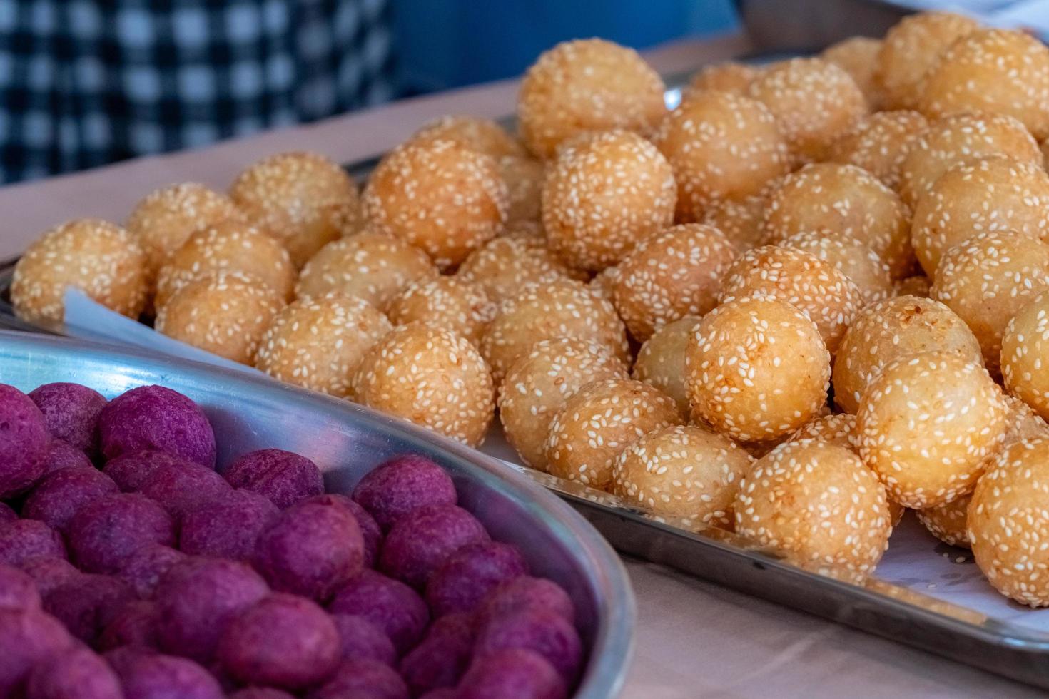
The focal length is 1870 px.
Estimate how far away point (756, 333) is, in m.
0.629
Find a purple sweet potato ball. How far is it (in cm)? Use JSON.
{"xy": [280, 643], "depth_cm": 49.4}
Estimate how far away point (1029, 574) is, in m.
0.592
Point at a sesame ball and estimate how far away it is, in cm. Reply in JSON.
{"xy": [930, 426], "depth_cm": 60.6}
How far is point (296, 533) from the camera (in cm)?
53.4
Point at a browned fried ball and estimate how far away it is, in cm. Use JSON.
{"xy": [896, 342], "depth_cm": 63.8}
